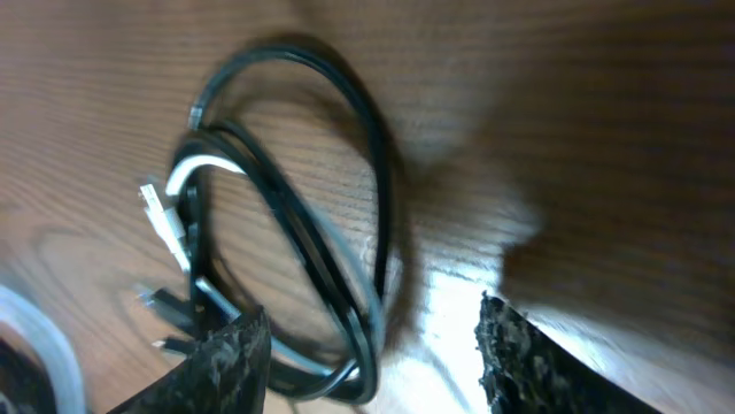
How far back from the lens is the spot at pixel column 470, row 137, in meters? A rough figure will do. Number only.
0.09
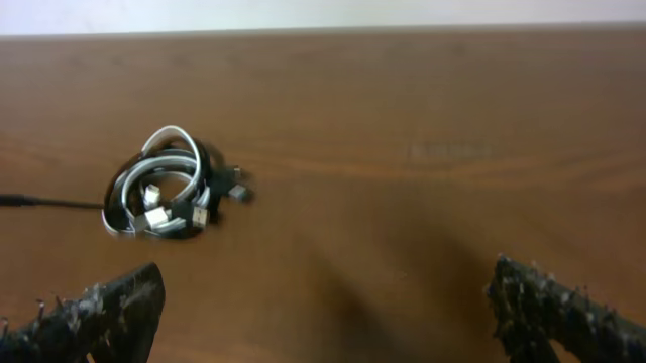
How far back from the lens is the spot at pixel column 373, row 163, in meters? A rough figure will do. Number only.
0.31
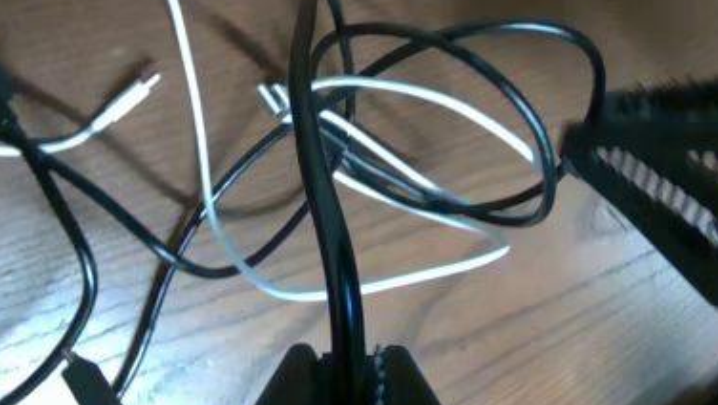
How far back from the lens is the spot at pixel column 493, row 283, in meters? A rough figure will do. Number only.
0.34
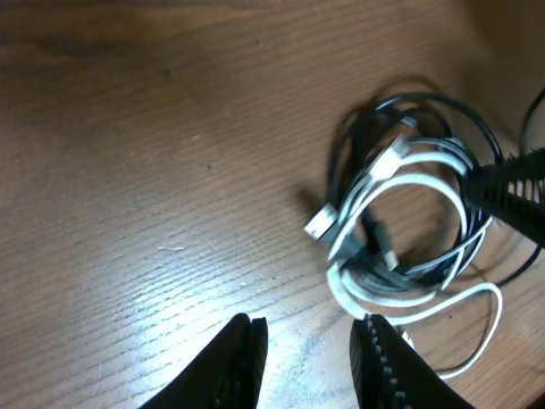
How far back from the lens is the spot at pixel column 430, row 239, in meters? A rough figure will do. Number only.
0.26
